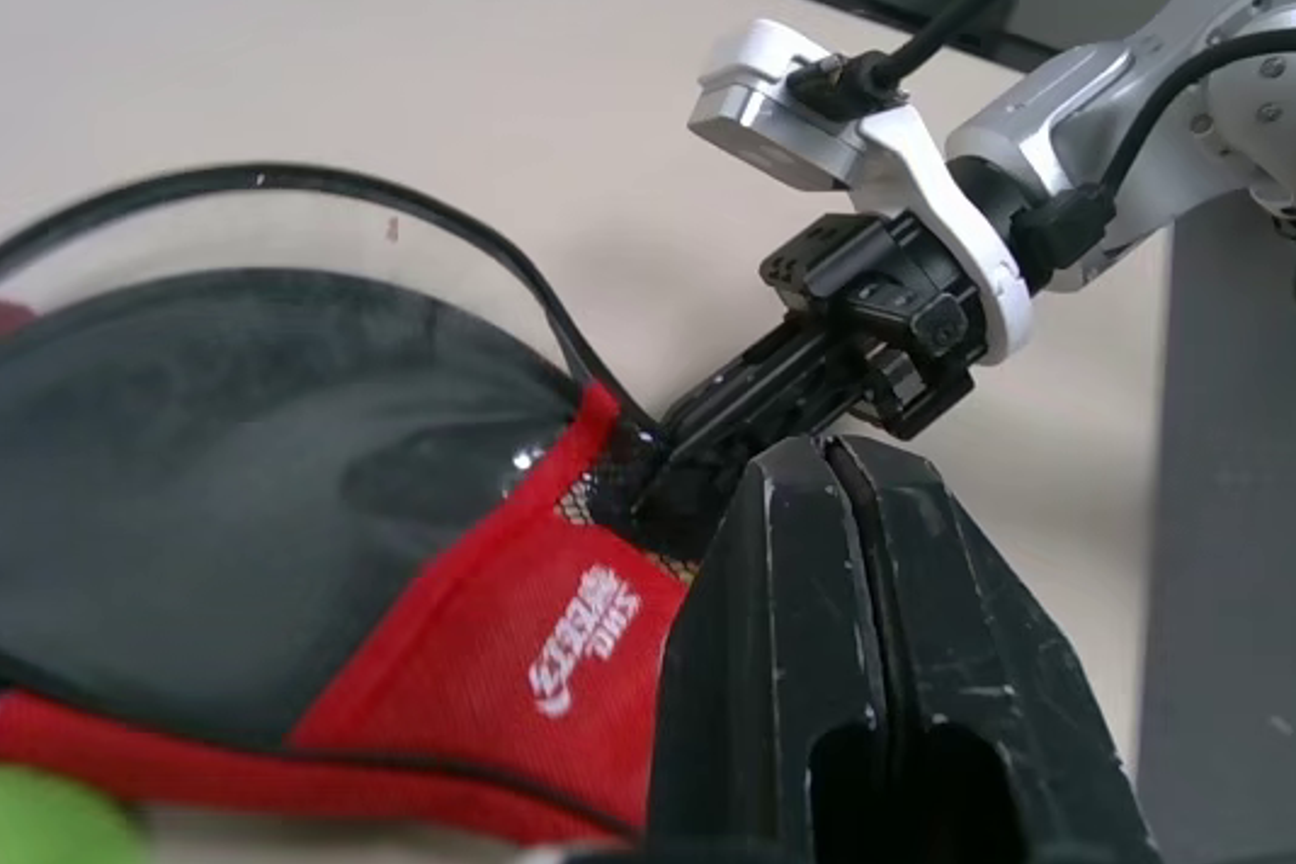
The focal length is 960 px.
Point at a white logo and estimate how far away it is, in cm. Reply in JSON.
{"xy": [588, 632], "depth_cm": 22.6}
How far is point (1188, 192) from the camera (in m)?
0.270
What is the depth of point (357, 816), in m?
0.197
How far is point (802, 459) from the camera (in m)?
0.084
